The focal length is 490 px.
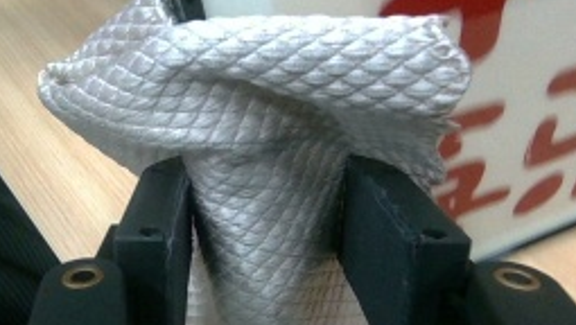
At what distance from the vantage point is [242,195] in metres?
0.090

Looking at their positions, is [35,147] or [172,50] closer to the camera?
[172,50]

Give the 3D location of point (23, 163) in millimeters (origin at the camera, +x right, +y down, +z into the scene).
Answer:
(-104, 0, 181)

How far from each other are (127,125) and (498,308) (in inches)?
2.54

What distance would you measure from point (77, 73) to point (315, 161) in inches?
1.87

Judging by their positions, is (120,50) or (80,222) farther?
(80,222)

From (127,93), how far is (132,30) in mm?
11

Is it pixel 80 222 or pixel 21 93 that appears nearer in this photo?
pixel 80 222

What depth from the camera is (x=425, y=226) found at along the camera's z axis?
7.7 centimetres

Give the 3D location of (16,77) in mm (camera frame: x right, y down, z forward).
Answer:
(-121, -38, 206)

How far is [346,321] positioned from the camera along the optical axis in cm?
10.4

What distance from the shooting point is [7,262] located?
0.184 metres

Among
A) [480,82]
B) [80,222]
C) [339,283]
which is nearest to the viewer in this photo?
[339,283]

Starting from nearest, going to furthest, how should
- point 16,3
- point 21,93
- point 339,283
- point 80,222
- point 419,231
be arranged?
point 419,231
point 339,283
point 80,222
point 21,93
point 16,3

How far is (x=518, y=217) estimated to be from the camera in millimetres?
161

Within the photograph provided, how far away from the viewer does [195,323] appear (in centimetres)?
9.8

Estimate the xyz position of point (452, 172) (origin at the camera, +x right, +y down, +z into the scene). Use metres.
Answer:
(0.044, 0.003, 0.141)

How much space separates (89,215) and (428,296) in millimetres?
130

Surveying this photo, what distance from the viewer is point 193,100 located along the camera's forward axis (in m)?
0.083

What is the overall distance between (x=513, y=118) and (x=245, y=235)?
0.085 m

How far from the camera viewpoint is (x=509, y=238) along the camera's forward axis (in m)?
0.165

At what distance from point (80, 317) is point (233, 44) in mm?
45

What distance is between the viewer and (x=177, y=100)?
0.083 m
